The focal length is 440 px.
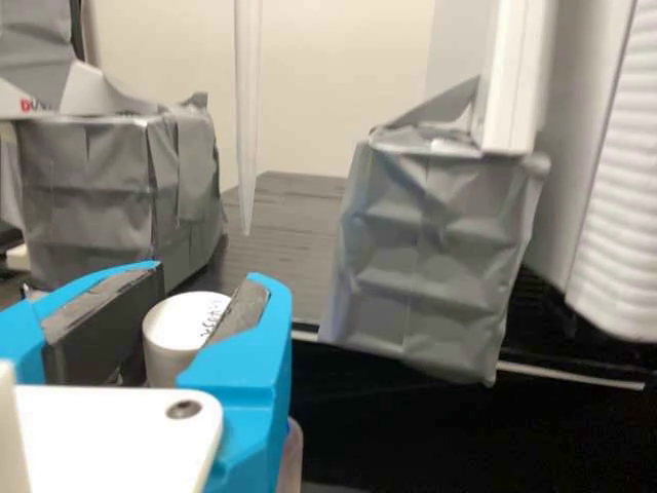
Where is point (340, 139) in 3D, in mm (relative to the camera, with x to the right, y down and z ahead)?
(20, -174, 718)

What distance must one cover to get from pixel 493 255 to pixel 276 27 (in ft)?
2.02

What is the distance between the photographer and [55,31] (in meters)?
0.27

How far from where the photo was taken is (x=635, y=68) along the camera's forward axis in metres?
0.18

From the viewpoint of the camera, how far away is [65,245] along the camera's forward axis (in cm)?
28.3

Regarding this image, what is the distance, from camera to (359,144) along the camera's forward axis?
20.8 centimetres

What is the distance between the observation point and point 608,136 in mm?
196

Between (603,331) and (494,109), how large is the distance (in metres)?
0.11

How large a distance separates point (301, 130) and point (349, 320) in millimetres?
548

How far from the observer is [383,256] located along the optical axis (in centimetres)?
22.2

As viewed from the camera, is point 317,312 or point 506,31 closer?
point 506,31

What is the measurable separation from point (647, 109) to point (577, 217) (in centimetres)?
5.6

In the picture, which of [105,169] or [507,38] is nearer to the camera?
[507,38]

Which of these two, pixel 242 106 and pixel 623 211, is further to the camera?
pixel 242 106

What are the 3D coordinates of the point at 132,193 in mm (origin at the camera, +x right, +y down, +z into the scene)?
(-114, -32, 265)

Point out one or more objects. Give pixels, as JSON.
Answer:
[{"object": "white cap", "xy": [183, 321]}]

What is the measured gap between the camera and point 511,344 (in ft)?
0.86

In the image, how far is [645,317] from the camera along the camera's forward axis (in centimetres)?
18.6
